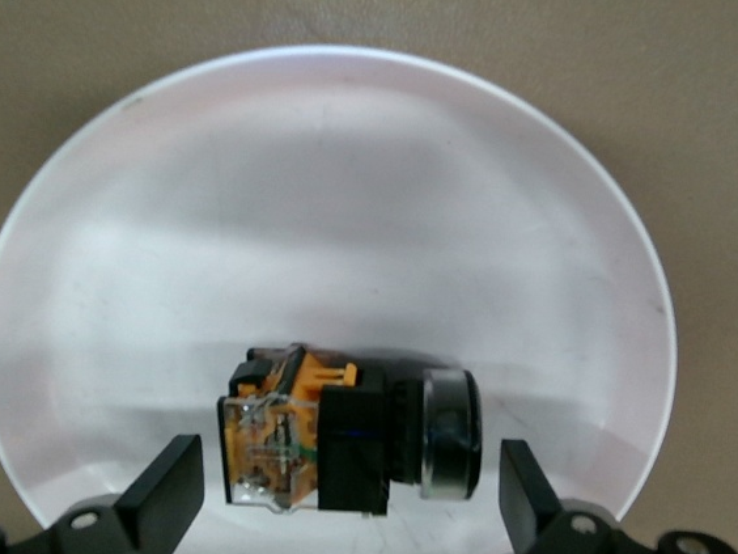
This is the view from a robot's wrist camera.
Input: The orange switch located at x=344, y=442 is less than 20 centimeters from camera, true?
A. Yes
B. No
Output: A
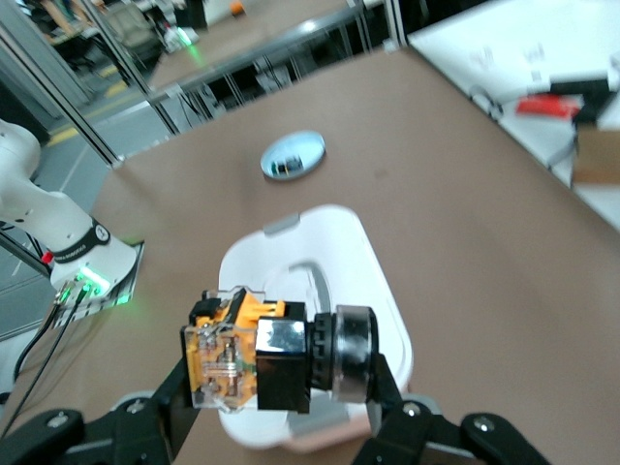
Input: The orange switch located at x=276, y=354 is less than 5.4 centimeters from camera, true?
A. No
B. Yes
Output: A
